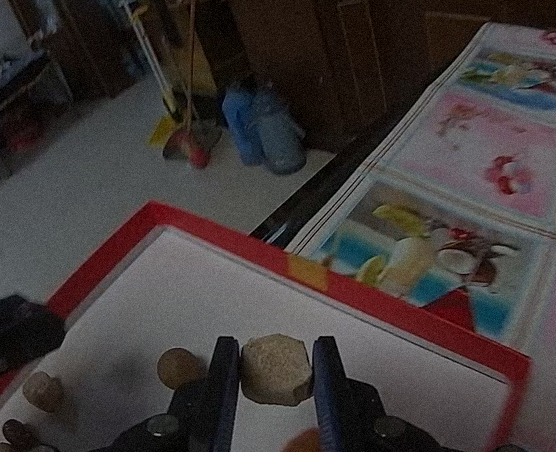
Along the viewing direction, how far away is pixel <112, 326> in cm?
around 24.2 centimetres
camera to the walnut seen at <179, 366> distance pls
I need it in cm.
around 19.0 centimetres
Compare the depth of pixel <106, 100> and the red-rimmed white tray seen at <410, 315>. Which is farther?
pixel <106, 100>
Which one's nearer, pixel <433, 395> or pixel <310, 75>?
pixel <433, 395>
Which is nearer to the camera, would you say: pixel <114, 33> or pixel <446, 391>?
pixel <446, 391>
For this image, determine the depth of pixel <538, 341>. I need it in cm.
around 17.7 centimetres
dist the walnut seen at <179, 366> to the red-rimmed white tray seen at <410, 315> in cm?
around 11.5 centimetres
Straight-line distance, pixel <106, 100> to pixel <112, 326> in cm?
around 361.3 centimetres
